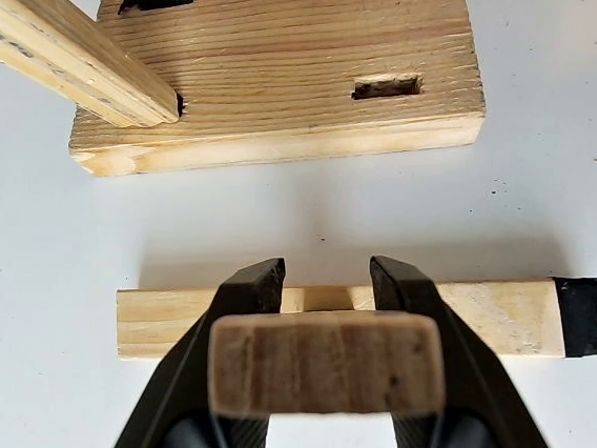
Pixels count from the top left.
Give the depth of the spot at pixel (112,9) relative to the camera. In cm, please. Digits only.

19.8

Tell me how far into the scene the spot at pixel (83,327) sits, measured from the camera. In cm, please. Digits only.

17.5

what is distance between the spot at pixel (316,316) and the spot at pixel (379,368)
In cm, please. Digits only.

1.4

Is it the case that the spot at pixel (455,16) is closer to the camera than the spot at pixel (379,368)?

No

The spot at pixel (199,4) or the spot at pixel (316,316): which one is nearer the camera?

spot at pixel (316,316)

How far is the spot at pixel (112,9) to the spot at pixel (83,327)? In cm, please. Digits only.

18.0

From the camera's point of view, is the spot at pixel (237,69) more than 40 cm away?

No

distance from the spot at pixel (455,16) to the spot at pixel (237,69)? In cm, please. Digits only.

11.0

